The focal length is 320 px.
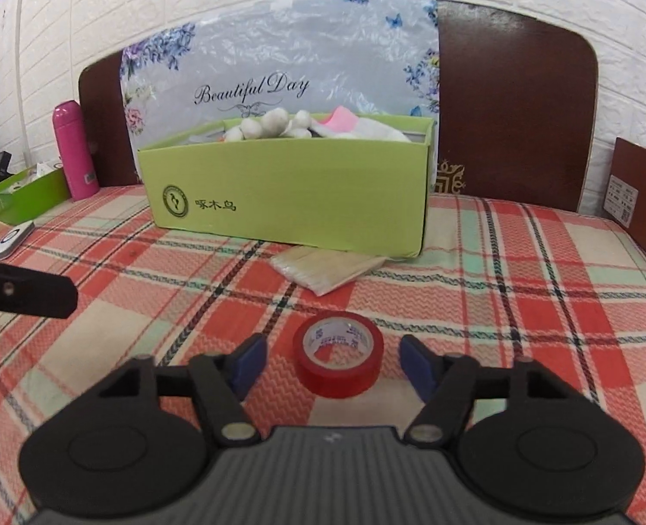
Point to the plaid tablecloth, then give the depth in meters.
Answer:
(525, 284), 0.212 meters

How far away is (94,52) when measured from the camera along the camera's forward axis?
397 mm

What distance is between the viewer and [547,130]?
29.0 centimetres

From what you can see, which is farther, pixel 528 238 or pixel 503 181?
pixel 503 181

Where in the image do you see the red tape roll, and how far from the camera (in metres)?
[338,355], 0.157 metres

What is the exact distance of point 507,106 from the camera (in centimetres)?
29.5

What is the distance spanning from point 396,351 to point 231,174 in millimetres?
184

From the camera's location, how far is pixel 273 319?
0.652 feet

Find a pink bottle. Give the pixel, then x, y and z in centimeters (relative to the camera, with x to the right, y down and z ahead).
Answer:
(74, 150), at (-46.3, -20.6, 43.6)

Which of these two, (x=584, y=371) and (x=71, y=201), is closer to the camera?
(x=584, y=371)

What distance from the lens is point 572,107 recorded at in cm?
26.4

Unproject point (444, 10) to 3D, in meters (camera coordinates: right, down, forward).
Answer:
(0.134, -0.284, 0.258)

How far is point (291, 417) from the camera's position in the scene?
14.1cm

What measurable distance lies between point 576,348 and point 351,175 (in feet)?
0.639

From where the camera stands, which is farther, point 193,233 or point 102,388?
point 193,233

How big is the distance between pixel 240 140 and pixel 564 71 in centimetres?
37.3

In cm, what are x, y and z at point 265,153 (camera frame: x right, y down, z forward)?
(-4.3, -8.1, 22.8)

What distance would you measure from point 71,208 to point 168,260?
0.350 metres

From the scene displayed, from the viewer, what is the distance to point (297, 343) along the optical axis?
15.6 cm

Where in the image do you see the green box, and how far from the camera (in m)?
[288,189], 0.238 m

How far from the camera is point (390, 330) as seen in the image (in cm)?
18.8
